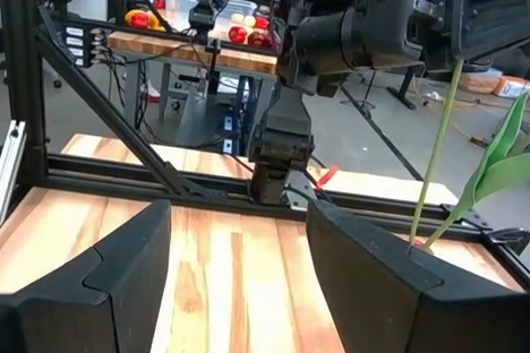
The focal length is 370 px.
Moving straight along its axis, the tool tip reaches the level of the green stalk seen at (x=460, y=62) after 177 millimetres.
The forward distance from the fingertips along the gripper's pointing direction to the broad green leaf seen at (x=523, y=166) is 130 millimetres.
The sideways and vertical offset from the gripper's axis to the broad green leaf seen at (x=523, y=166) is 195 millimetres right and 36 millimetres down.
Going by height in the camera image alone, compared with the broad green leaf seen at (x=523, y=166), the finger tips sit lower.
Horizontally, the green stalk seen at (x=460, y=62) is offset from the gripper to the right.
